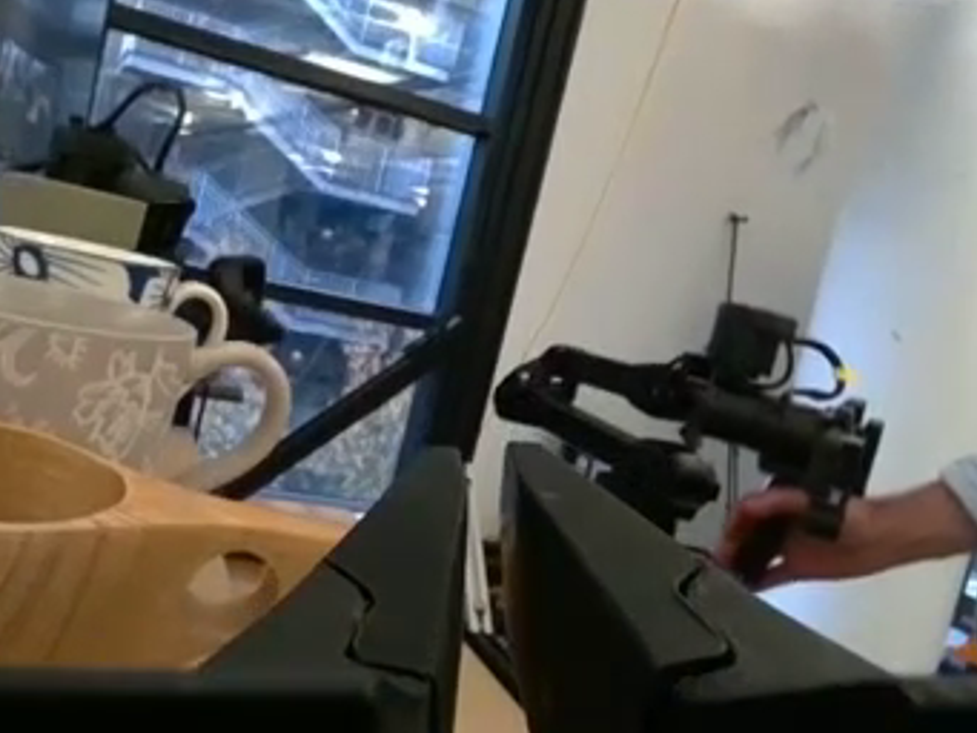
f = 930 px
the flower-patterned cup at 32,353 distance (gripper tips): 20 centimeters
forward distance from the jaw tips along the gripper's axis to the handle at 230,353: 22 centimeters
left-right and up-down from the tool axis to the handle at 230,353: Left by 7 centimeters, down by 7 centimeters
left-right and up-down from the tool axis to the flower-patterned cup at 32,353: Left by 11 centimeters, down by 5 centimeters
